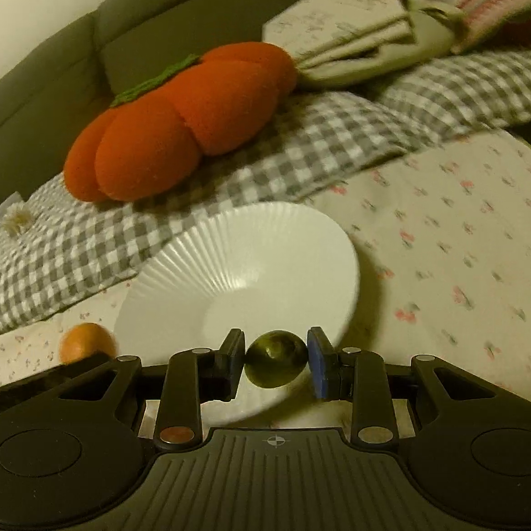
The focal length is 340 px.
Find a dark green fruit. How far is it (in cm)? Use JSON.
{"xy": [275, 359], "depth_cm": 12.4}
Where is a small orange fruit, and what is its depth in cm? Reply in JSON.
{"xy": [86, 339], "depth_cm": 17.5}
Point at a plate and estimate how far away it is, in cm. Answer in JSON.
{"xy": [257, 269], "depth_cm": 29.9}
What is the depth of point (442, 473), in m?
0.043
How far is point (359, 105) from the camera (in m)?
0.409
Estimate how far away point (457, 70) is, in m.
0.370
